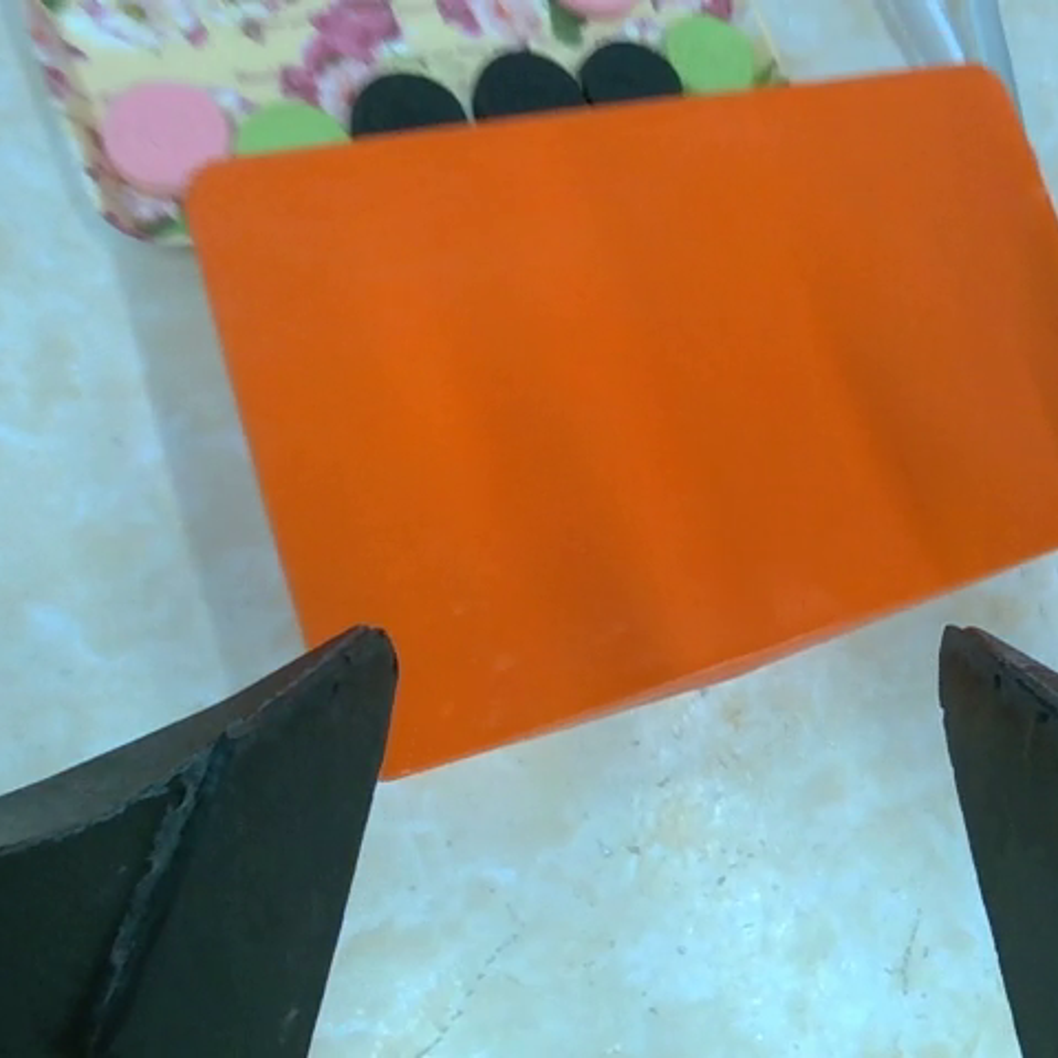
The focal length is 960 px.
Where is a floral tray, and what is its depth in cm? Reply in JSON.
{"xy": [254, 49], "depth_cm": 37.2}
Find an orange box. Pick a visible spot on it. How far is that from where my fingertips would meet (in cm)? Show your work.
Where the fingertips would meet: pixel (664, 652), depth: about 14.9 cm
Orange box: pixel (671, 362), depth: about 32.6 cm
Ahead = object depth - fingertip depth = 32.6 - 14.9 = 17.7 cm
Right of the fingertips: about 0.2 cm
Down from the fingertips: about -7.6 cm
Distance = sqrt(ahead^2 + right^2 + down^2) = sqrt(17.7^2 + 0.2^2 + (-7.6)^2) = 19.3 cm
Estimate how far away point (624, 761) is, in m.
0.36
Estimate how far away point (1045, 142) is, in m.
0.51
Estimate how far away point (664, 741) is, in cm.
36.4
